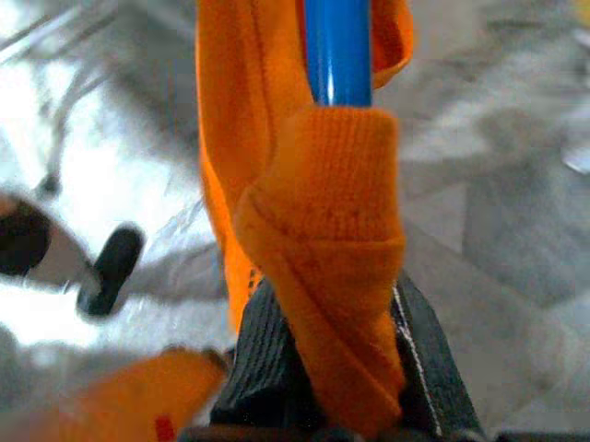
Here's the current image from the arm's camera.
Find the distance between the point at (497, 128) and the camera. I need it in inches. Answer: About 33.8 inches
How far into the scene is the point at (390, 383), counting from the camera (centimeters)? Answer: About 6.1 centimeters
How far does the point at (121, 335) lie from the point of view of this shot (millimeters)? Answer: About 683 millimeters
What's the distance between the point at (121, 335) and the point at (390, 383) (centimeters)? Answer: About 73.3 centimeters
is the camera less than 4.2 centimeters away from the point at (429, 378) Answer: No
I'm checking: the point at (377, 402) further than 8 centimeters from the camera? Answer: No
